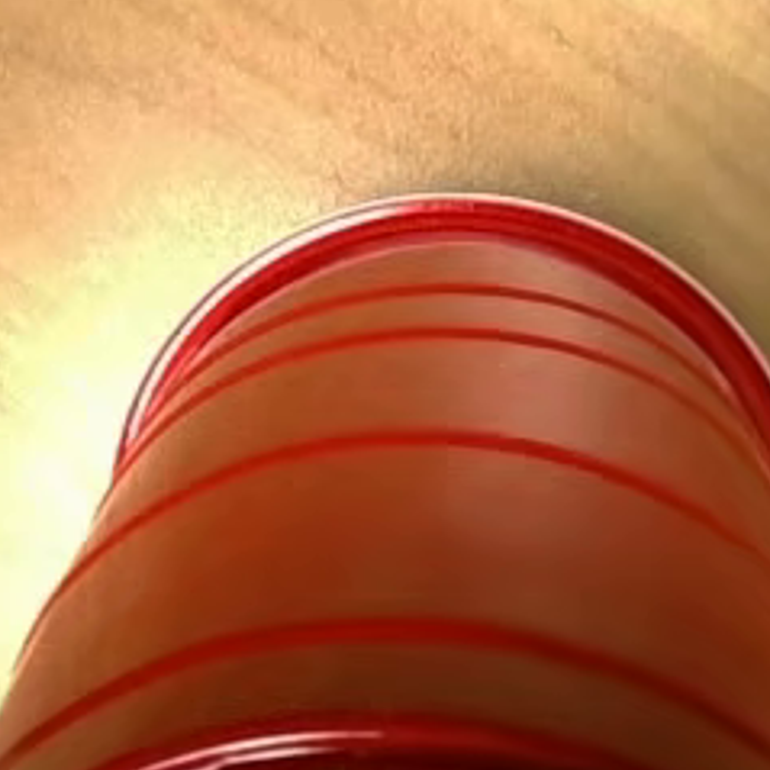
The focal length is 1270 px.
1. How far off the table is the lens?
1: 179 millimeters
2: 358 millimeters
1: 179 millimeters
